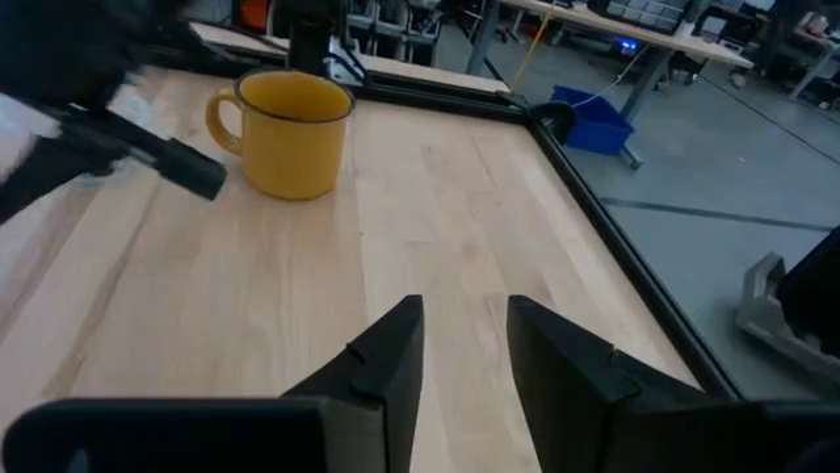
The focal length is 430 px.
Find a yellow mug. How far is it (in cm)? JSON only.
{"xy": [293, 104], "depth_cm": 45.1}
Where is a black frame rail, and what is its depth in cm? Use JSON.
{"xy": [395, 90], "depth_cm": 65.3}
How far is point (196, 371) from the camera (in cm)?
28.2
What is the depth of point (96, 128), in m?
0.206
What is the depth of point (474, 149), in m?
0.616
